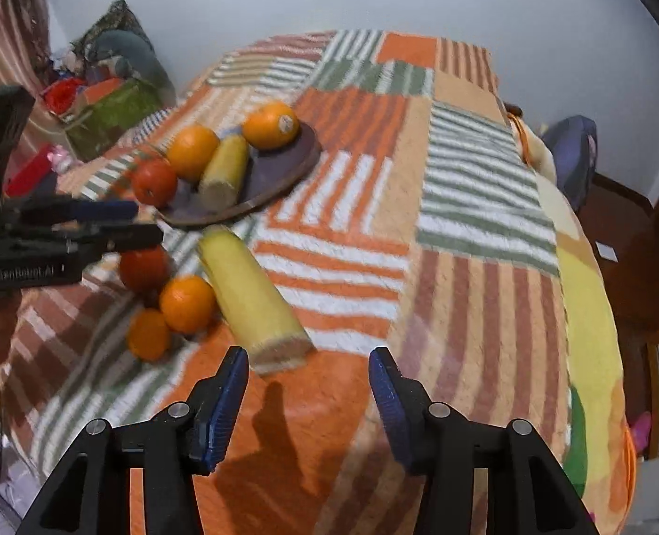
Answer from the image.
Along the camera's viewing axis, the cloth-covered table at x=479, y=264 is 19.1 cm out.
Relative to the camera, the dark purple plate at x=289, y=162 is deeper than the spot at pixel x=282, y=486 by 17.2 cm.
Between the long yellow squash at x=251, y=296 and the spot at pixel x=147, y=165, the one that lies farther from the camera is the spot at pixel x=147, y=165.
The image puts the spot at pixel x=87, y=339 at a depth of 17.5 cm.
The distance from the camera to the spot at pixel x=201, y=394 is 8.0 cm.
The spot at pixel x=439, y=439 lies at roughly 6.3 cm from the camera.
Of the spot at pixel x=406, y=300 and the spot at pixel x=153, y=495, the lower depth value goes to the spot at pixel x=153, y=495.
